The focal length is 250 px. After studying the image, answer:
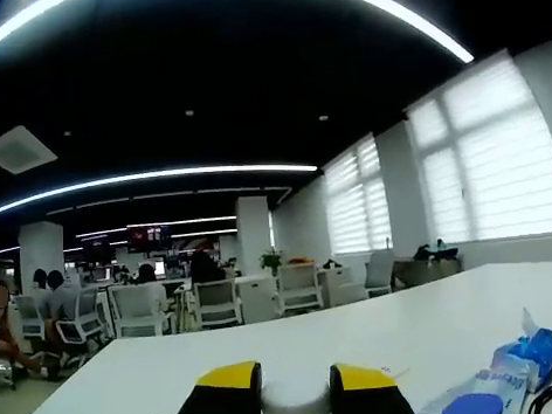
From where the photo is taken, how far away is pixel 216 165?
406.3 centimetres

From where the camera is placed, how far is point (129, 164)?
11.625 ft

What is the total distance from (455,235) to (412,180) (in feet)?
2.859

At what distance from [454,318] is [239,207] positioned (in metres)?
4.580

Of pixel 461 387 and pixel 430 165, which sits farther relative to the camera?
pixel 430 165

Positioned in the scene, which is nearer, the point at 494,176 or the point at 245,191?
the point at 494,176

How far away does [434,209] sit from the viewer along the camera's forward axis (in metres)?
2.307

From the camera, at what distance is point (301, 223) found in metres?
5.289

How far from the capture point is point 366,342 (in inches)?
20.39

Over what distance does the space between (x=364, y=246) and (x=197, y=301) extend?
96.26 inches

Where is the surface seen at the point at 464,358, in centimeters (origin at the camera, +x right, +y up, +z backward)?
(35.6, -27.2, -29.8)

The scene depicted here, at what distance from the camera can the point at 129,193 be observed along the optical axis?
4.217m

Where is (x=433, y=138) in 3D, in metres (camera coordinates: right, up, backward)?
(1.714, 0.848, -2.307)

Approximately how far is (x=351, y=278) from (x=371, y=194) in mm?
1251

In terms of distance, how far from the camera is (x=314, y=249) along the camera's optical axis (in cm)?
494.2

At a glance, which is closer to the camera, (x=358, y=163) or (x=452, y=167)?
(x=452, y=167)

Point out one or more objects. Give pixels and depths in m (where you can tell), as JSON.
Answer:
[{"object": "white table", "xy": [459, 316], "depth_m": 0.525}, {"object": "blue-and-white plastic packet", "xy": [494, 398]}]

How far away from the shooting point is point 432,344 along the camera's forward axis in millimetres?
406
